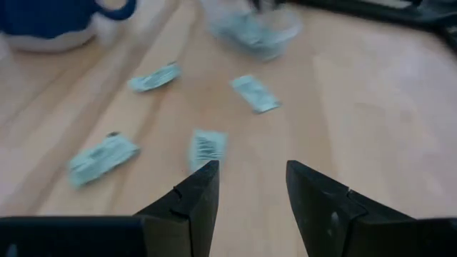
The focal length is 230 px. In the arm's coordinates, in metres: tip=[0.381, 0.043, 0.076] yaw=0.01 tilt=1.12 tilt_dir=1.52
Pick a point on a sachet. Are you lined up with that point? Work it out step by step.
Sachet: pixel (206, 149)
Going straight down, the gripper lands at: (228, 233)
Offset right in the picture ≈ -0.022 m
Offset up in the picture ≈ 0.068 m
Picture right, in the arm's axes = (cos(yaw), sin(yaw)) = (cos(0.01), sin(0.01)) = (1.000, 0.010)
Picture up, in the arm's axes = (-sin(yaw), cos(yaw)) = (-0.010, 1.000)
Move = offset right · picture right + offset up · picture up = -0.022 · (1.000, 0.010) + 0.068 · (-0.010, 1.000) = (-0.023, 0.068) m
Goal = tip + move = (0.381, 0.043) + (-0.023, 0.068) = (0.358, 0.111) m
Length of the move = √((-0.023)² + 0.068²) = 0.072 m
Lined up (within 0.02 m)? 0.072 ≥ 0.02, so no
